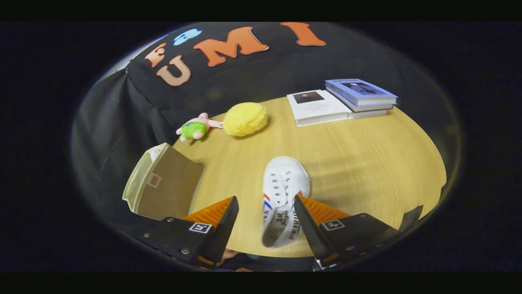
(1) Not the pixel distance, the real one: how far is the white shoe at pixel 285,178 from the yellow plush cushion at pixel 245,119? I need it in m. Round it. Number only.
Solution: 0.23
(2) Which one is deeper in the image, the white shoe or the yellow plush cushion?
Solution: yellow plush cushion
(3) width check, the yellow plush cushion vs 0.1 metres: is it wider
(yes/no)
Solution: Yes.
